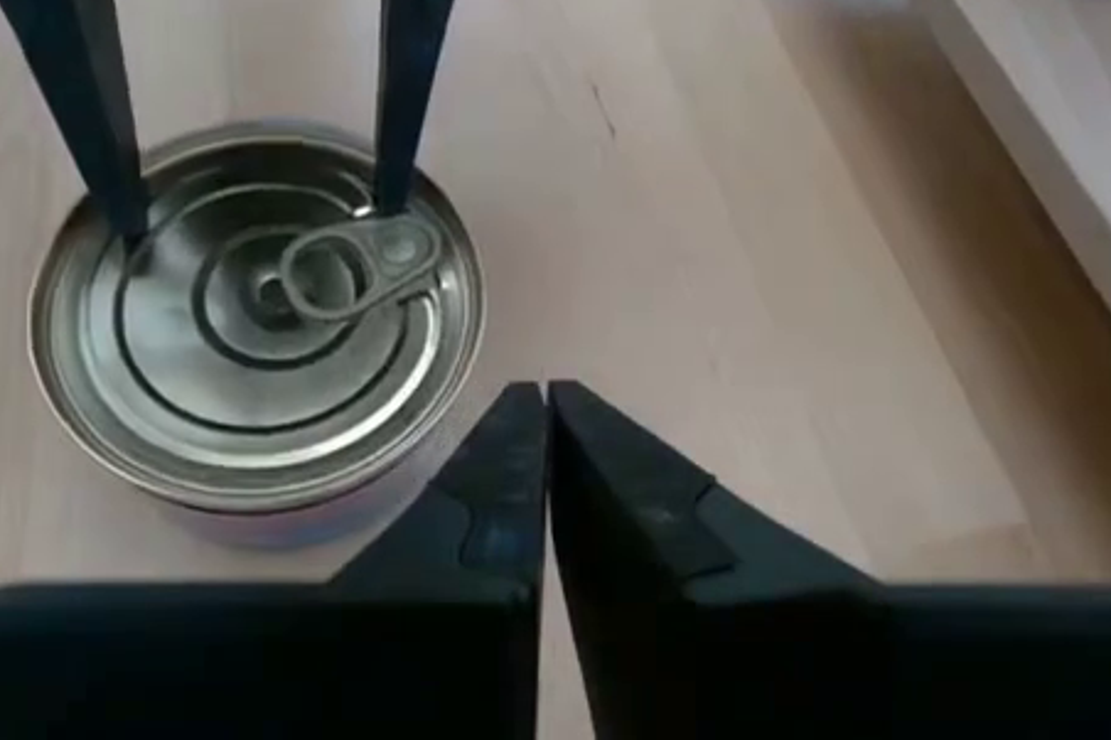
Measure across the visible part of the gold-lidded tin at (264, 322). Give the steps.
True span ≈ 9.1 cm
Endpoints: (75, 210), (434, 423)
Span in the image = √((434 - 75)² + (423 - 210)²) = 417 px
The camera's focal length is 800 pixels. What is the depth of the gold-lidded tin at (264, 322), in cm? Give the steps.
Distance from the camera = focal length · true span / span in the image = 800 · 9.1 / 417 = 17.5 cm
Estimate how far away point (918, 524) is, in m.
0.203
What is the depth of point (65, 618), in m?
0.035
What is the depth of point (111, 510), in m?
0.179
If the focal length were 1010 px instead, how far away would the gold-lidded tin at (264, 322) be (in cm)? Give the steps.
Distance from the camera = focal length · true span / span in the image = 1010 · 9.1 / 417 = 22.0 cm
